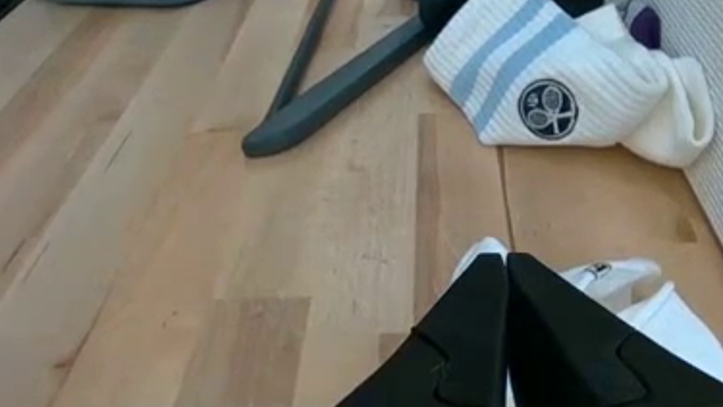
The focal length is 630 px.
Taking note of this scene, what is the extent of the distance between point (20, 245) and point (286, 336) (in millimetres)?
148

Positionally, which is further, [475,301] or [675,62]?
[675,62]

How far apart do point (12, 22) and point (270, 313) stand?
0.379 m

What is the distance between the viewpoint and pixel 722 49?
0.786 feet

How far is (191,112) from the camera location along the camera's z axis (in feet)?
1.308

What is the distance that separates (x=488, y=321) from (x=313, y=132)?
11.85 inches

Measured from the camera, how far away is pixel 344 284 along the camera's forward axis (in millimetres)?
283

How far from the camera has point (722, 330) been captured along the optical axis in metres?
0.237

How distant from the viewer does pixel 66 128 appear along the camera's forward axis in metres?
0.399

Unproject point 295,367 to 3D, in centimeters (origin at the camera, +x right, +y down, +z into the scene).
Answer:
(-2.4, 6.4, 25.5)

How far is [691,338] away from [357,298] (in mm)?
137

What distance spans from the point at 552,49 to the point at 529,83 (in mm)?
22

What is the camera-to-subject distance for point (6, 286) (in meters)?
0.307

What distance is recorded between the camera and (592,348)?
0.225 feet

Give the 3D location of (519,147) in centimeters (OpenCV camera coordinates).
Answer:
(8.8, -3.1, 33.9)

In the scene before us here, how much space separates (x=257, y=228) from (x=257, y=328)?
61mm

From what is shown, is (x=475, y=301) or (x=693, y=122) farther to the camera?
(x=693, y=122)

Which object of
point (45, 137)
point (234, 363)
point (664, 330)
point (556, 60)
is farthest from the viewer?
point (45, 137)

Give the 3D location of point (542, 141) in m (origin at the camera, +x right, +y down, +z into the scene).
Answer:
(0.097, -0.033, 0.325)

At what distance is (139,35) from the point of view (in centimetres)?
48.3

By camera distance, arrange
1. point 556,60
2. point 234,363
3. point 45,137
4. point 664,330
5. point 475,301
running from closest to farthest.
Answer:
point 475,301 → point 664,330 → point 234,363 → point 556,60 → point 45,137

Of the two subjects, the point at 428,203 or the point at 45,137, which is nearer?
the point at 428,203

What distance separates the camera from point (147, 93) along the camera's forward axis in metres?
0.421
